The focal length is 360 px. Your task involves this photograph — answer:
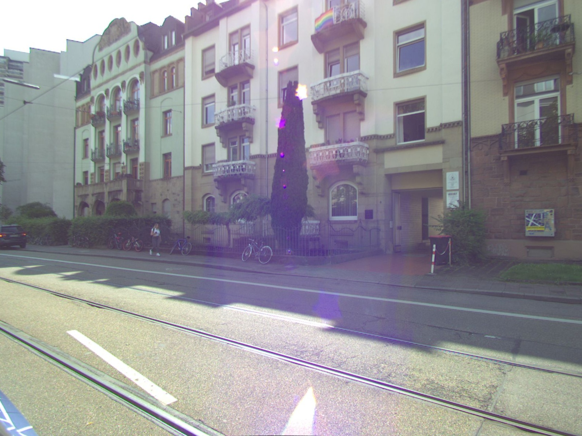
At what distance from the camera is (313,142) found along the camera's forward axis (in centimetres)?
2032

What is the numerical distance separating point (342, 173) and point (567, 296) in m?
12.3

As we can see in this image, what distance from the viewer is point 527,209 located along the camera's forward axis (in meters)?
14.3

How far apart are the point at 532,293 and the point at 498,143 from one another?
889cm

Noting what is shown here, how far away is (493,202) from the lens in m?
15.3

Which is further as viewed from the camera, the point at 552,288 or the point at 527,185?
the point at 527,185

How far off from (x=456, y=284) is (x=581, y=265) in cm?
624

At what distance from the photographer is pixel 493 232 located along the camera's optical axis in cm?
1527

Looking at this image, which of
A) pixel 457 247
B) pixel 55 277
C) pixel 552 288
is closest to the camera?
pixel 552 288

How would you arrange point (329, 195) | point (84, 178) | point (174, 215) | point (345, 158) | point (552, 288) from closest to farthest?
point (552, 288) < point (345, 158) < point (329, 195) < point (174, 215) < point (84, 178)

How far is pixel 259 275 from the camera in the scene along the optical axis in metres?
12.0

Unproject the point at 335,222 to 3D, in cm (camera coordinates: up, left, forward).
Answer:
(-22, -234, 1926)

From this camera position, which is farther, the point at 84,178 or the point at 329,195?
the point at 84,178

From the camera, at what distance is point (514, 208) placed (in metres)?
14.9

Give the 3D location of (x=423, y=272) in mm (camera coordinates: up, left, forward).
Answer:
(-1700, -4255, 11729)

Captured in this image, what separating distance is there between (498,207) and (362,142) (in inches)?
266

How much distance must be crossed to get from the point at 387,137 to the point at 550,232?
7.90 m

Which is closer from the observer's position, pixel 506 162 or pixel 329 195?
pixel 506 162

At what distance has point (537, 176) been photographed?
14431 millimetres

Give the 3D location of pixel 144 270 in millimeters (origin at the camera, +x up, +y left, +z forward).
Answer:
(-1843, 5280, 12959)

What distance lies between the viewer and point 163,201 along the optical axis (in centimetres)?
2959

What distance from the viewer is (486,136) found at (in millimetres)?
15393

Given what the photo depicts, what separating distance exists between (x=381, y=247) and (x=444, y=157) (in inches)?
196
